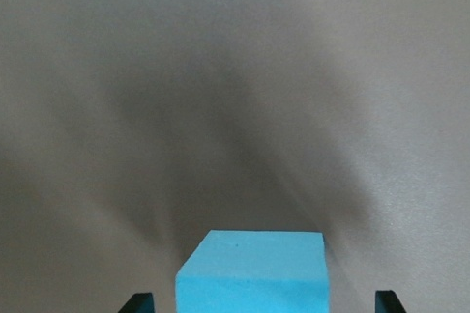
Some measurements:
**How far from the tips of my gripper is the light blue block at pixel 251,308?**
2.1 centimetres

